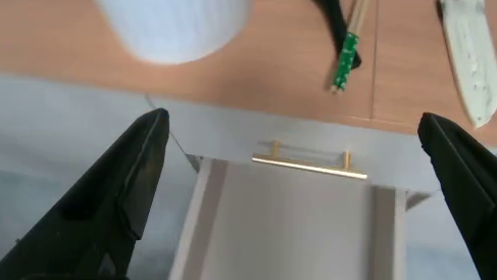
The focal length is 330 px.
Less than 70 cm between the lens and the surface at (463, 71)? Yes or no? Yes
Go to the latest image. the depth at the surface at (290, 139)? 35.7 cm
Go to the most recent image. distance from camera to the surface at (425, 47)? 34.0 cm
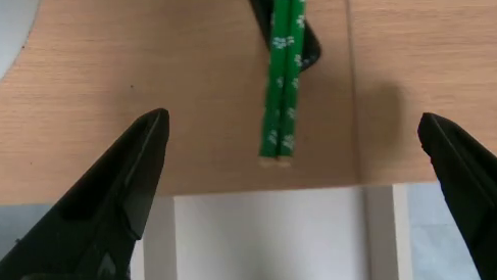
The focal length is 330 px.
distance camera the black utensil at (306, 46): 15.7 cm
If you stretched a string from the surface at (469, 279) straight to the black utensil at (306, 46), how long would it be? 101.8 cm
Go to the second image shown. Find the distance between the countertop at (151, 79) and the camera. 16.6 cm
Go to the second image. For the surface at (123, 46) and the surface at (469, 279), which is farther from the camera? The surface at (469, 279)
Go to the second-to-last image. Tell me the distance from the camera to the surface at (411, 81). 32.2 cm
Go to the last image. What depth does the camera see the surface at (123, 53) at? 16.8 cm
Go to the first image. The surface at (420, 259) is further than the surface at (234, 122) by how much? 58.8 cm
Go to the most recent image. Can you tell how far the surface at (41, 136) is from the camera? 16.7 cm
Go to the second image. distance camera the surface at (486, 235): 8.6 cm
